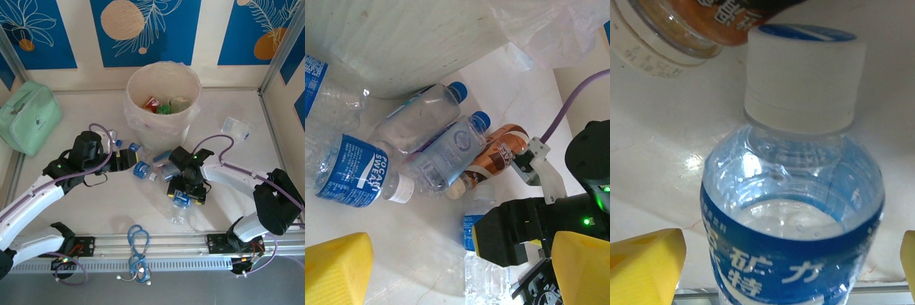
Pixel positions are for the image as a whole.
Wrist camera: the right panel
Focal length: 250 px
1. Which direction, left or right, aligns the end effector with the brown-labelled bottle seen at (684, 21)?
left
